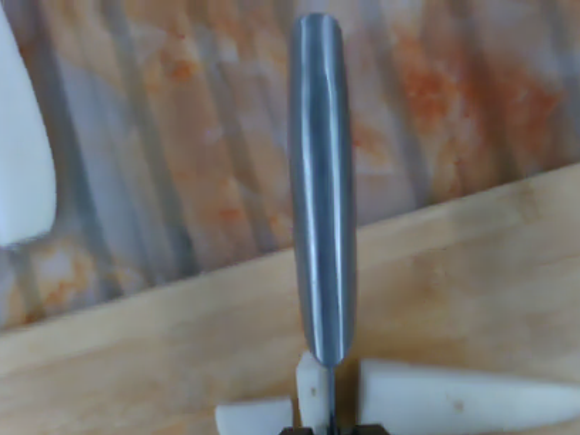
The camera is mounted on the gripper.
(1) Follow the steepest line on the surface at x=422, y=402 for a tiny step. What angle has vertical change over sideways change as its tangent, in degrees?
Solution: Around 8 degrees
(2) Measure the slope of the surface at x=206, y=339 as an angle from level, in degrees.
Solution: Around 2 degrees
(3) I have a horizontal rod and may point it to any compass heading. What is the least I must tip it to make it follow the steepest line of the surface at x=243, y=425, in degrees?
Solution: Around 5 degrees
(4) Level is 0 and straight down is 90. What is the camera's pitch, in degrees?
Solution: Around 81 degrees
